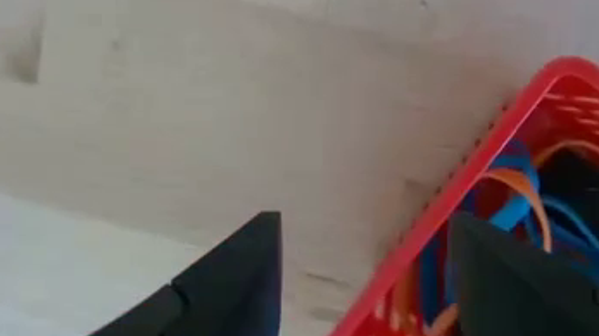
The range from the camera to the spot at x=18, y=202 is 23 centimeters.
Depth-wise, of the spot at x=171, y=326 and the spot at x=0, y=21, the nearer is the spot at x=171, y=326.
The picture puts the spot at x=187, y=168 at a depth of 21 centimeters.
In this image, the depth of the spot at x=37, y=50 is roughly 21 centimeters.
The distance from the camera to the spot at x=344, y=78 is 20 centimeters.
Between the spot at x=4, y=35 and the spot at x=344, y=78, the distance is 13 centimeters.
The vector from the spot at x=37, y=50 to the spot at x=171, y=326 has a length of 18 centimeters.
